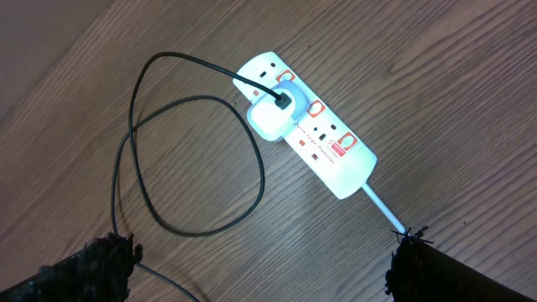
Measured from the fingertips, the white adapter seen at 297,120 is twenty-three centimetres away.
